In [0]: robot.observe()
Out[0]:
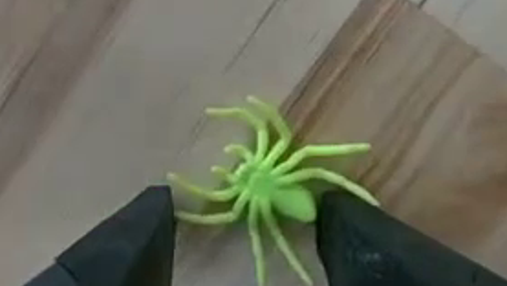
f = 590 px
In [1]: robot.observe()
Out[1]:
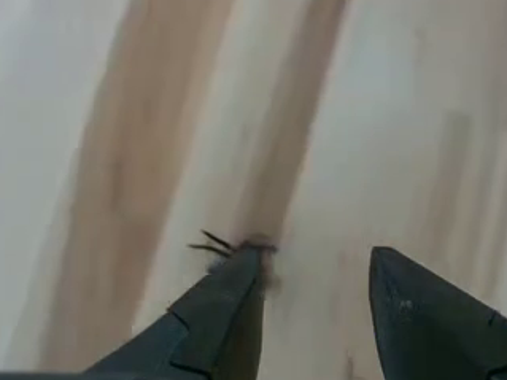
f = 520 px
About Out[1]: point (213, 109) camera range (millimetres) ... 203
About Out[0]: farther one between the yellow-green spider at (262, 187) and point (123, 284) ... yellow-green spider at (262, 187)
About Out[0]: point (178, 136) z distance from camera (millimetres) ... 97
